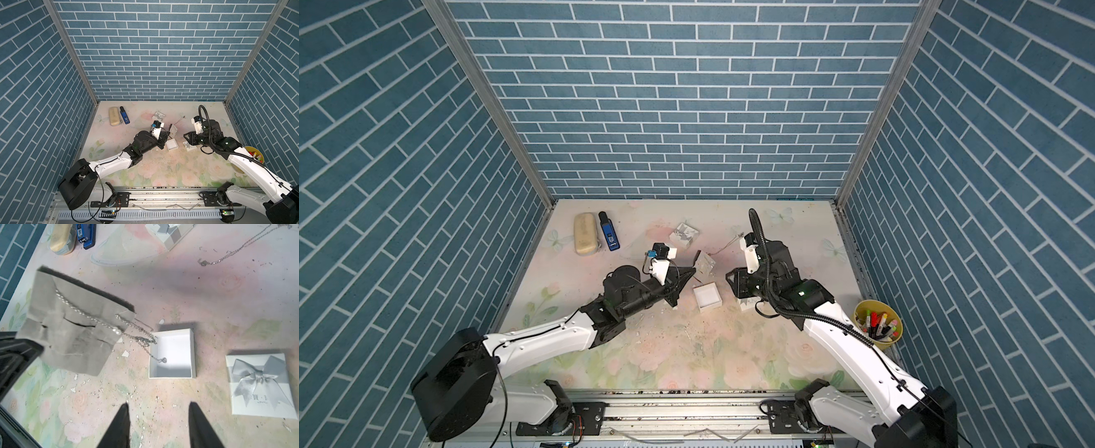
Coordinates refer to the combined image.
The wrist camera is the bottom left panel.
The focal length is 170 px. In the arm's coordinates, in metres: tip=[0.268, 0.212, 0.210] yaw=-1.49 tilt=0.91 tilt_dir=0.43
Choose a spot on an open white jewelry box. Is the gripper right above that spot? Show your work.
Open white jewelry box: at (172, 352)
Where the gripper would land: (207, 394)
Error right in the image ≈ -0.053 m
Error up in the image ≈ 0.063 m
Image right, in the arm's axes = (cos(yaw), sin(yaw)) = (cos(-1.49), sin(-1.49)) = (0.081, -0.997)
Image up, in the arm's axes = (-sin(yaw), cos(yaw)) = (0.997, 0.081)
Move = error right × image right + error up × image up = -0.053 × (0.081, -0.997) + 0.063 × (0.997, 0.081) = (0.059, 0.058) m
New position = tip + move = (0.268, 0.212) + (0.059, 0.058) = (0.327, 0.270) m
Length of the move = √(0.059² + 0.058²) = 0.083 m
Lined up (within 0.02 m)? 0.083 ≥ 0.02, so no
